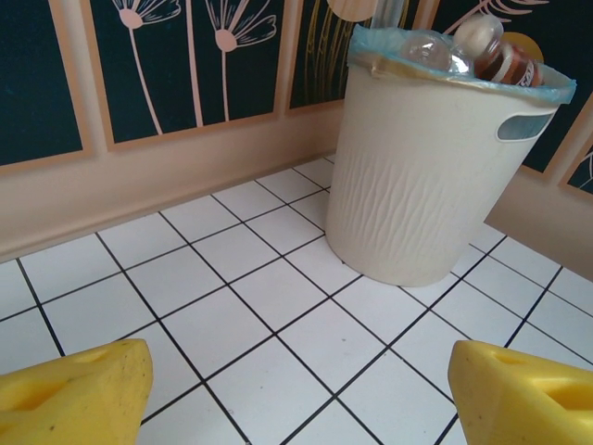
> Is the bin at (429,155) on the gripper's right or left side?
Right.
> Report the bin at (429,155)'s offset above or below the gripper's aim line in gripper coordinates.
Down 3.8 centimetres.
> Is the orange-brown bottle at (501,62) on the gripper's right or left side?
Right.
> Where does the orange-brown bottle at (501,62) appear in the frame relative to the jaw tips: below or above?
Above.
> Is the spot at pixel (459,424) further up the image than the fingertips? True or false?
False.
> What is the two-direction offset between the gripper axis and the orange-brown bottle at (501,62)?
Right 20.7 centimetres, then up 5.6 centimetres.
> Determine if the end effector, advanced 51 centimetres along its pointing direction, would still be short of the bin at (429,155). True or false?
False.
